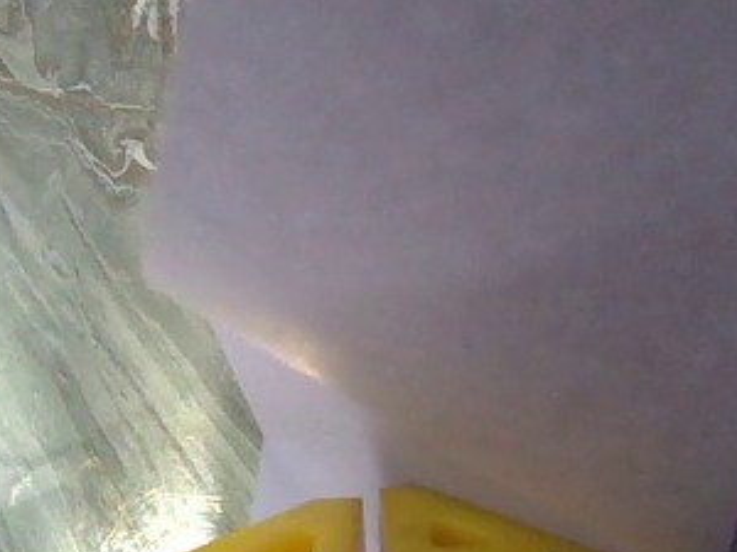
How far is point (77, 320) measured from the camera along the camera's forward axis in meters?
0.18

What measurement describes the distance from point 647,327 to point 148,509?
0.13 metres

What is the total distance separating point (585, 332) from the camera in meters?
0.07

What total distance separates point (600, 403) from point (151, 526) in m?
0.12

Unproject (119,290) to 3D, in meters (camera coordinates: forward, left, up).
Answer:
(0.155, 0.040, -0.002)

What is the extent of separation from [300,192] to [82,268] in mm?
85

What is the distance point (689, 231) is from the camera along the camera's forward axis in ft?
0.21

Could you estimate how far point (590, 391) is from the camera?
2.90 inches

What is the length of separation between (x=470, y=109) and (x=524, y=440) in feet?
0.09

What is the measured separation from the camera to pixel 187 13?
10.2cm

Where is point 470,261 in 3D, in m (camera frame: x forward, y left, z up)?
(0.079, -0.008, 0.001)

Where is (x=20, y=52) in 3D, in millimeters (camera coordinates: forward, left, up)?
(160, 59, 38)

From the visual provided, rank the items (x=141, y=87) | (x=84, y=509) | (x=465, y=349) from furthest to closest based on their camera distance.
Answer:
(x=84, y=509) → (x=141, y=87) → (x=465, y=349)

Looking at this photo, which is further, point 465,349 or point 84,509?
point 84,509

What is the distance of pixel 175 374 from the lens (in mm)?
146

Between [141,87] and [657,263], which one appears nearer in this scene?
[657,263]

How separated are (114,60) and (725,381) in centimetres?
9.5

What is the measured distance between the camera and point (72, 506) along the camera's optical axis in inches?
8.75

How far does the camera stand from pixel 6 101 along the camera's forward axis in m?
0.18

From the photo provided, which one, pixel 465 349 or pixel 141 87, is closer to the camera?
pixel 465 349

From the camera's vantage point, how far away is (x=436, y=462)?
0.298ft

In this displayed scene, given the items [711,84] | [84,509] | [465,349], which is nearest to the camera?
[711,84]
